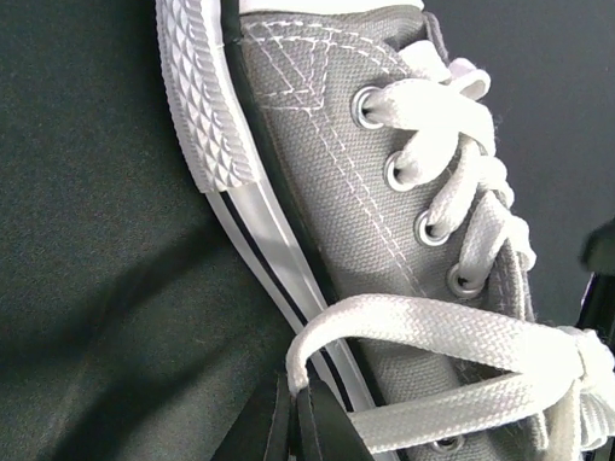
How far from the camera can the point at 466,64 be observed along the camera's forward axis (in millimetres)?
122

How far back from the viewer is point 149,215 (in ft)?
0.370

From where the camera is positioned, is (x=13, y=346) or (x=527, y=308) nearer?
(x=13, y=346)

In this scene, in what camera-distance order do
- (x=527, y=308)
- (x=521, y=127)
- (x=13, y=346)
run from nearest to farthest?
(x=13, y=346)
(x=527, y=308)
(x=521, y=127)

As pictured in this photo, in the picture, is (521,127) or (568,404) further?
(521,127)

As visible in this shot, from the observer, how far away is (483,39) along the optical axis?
261 millimetres

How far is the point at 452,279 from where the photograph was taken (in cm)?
11.5

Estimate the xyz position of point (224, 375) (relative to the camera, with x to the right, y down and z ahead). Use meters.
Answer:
(-0.021, 0.037, 0.120)

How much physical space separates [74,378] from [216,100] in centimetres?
6.6

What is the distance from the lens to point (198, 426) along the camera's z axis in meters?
0.113

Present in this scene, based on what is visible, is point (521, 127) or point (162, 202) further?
point (521, 127)

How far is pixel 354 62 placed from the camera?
10.3cm

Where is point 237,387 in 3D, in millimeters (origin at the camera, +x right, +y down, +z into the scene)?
(-18, 41, 123)

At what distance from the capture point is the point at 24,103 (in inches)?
3.83

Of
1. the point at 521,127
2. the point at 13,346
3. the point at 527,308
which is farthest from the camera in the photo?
the point at 521,127

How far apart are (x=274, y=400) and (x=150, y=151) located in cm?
6.8

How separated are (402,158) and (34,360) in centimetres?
8.8

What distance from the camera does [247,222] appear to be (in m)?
0.115

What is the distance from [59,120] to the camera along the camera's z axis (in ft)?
0.334

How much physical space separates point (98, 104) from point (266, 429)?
82mm

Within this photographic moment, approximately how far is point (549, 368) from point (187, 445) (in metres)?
0.082

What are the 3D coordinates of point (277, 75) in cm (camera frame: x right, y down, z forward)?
(-0.6, -3.2, 9.9)

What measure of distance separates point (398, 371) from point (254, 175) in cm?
5.6
